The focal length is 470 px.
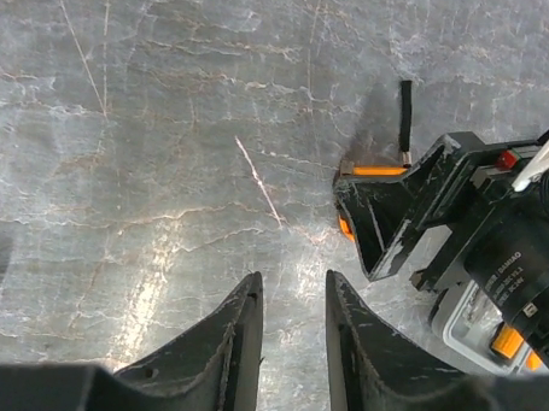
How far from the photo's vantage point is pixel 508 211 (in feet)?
0.739

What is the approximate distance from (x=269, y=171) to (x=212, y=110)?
53 millimetres

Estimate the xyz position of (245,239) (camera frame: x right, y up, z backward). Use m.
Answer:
(-0.018, -0.022, -0.307)

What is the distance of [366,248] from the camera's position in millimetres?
286

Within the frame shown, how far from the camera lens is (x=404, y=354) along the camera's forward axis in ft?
0.270

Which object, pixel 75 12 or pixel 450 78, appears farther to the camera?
pixel 450 78

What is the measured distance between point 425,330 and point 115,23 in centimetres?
33.0

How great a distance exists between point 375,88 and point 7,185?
23.4 centimetres

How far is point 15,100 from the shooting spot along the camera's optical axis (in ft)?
0.779

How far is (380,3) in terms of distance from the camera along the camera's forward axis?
31.9cm

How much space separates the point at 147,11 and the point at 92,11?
0.091 ft

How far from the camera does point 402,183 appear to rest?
252 millimetres

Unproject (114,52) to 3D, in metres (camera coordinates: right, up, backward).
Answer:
(-0.083, 0.080, -0.253)

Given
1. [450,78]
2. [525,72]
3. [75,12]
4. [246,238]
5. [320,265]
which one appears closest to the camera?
[75,12]

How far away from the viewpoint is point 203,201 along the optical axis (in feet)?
0.951

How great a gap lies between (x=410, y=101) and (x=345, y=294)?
0.843ft

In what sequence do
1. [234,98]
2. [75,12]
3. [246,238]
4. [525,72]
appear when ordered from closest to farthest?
[75,12] → [234,98] → [246,238] → [525,72]

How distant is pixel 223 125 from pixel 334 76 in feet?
0.277

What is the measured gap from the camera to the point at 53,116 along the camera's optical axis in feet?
0.807

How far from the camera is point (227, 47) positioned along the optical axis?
0.279 meters

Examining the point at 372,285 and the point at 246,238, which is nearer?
the point at 246,238

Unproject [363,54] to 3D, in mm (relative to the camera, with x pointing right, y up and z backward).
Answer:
(61, 102, -321)

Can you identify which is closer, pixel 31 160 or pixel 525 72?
pixel 31 160
